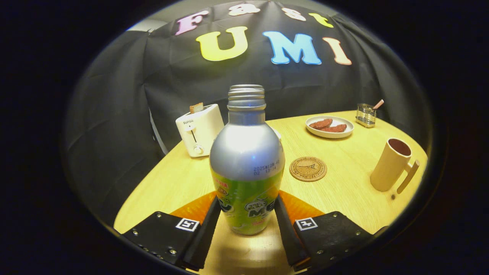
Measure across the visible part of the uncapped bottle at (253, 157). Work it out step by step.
Actual size ≈ 5.6 cm
Edges: (210, 166), (283, 152)
Size in the image = sqrt((283 - 210)^2 + (166 - 152)^2) = 74 px
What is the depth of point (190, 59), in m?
0.486
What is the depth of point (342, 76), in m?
0.518
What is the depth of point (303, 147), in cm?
34.0
